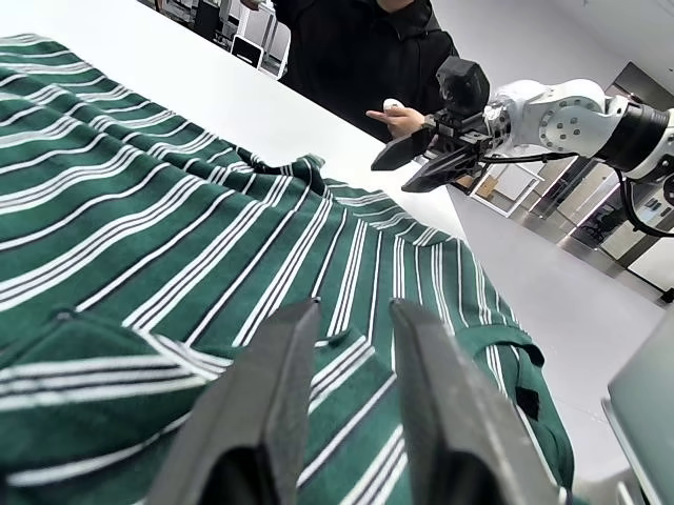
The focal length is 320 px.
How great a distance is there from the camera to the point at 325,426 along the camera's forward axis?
0.401 ft

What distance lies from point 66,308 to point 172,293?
0.114 feet

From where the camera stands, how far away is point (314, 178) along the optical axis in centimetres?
28.4

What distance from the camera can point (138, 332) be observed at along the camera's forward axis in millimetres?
111

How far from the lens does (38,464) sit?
80 millimetres

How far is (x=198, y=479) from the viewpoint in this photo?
4.9cm

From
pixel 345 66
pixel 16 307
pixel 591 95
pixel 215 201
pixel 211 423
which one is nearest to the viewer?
pixel 211 423

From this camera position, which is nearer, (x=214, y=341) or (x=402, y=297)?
(x=214, y=341)

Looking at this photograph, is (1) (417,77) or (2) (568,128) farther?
(1) (417,77)

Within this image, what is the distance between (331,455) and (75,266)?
120 millimetres

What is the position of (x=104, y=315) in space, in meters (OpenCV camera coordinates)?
(-0.086, 0.014, 0.114)

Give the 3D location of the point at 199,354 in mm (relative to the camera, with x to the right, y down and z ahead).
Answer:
(-54, 30, 119)

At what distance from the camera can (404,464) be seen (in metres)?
0.13

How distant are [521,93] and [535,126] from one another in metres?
0.04

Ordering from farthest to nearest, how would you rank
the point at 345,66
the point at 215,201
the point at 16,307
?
1. the point at 345,66
2. the point at 215,201
3. the point at 16,307

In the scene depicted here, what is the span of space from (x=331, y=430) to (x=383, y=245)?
185 mm

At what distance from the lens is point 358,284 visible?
0.22 m

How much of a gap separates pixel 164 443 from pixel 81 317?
50mm

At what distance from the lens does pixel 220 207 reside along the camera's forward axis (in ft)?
0.65

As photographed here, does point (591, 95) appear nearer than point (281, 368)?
No

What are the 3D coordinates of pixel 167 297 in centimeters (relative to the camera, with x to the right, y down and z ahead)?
(-7.4, 0.9, 13.3)

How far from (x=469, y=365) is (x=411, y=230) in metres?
0.27

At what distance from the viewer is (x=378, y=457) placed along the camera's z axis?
4.95 inches
